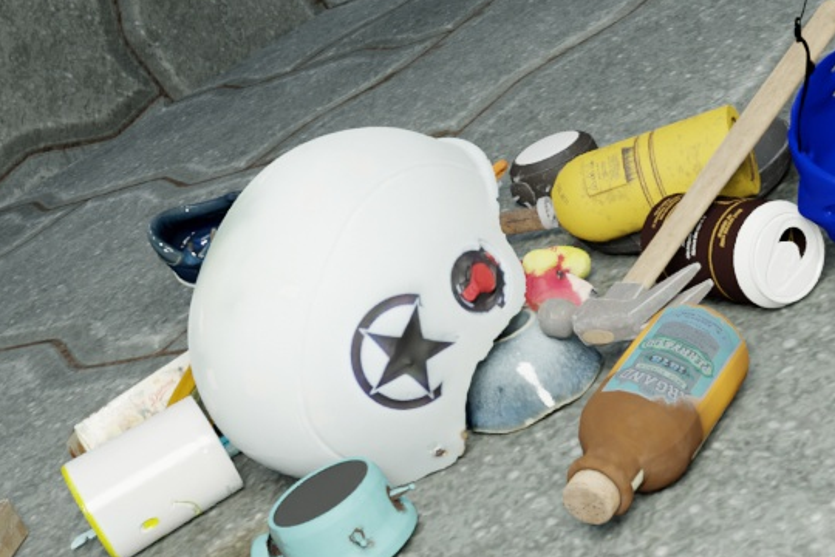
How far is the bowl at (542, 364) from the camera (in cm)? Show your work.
Edge pixels: (545, 334), (475, 433)
True size across the line of sight ≈ 8.4 cm
Apparent size = sqrt((545 - 475)^2 + (433 - 334)^2) = 121 px
Focal length ≈ 1420 px
Distance = focal length * true size / apparent size = 1420 * 8.4 / 121 = 98.6 cm
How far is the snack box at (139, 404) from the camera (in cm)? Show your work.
Edge pixels: (68, 450), (190, 370)
True size across the line of sight ≈ 12.2 cm
Apparent size = sqrt((190 - 68)^2 + (450 - 370)^2) = 146 px
Distance = focal length * true size / apparent size = 1420 * 12.2 / 146 = 118.7 cm
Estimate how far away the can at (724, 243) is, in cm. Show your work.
Edge pixels: (640, 242), (825, 254)
True size across the line of sight ≈ 12.8 cm
Apparent size = sqrt((825 - 640)^2 + (254 - 242)^2) = 185 px
Distance = focal length * true size / apparent size = 1420 * 12.8 / 185 = 98.2 cm
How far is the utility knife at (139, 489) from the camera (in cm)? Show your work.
Edge pixels: (90, 528), (229, 450)
True size across the line of sight ≈ 12.5 cm
Apparent size = sqrt((229 - 90)^2 + (528 - 450)^2) = 159 px
Distance = focal length * true size / apparent size = 1420 * 12.5 / 159 = 111.6 cm
